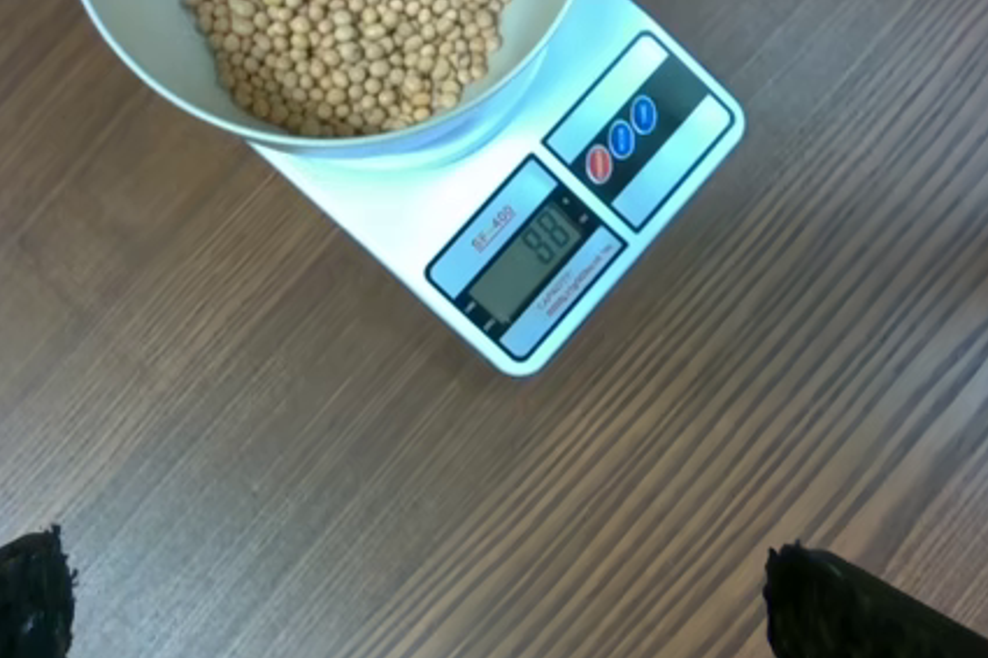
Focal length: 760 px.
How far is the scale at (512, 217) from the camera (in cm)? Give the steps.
Actual span ≈ 15.1 cm
Edges: (390, 268), (632, 1)
Span in pixels = sqrt((632 - 390)^2 + (268 - 1)^2) = 360 px
Distance = focal length * actual span / span in pixels = 760 * 15.1 / 360 = 31.9 cm
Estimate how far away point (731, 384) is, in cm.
32.0
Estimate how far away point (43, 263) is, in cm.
32.3
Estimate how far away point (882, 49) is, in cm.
33.6
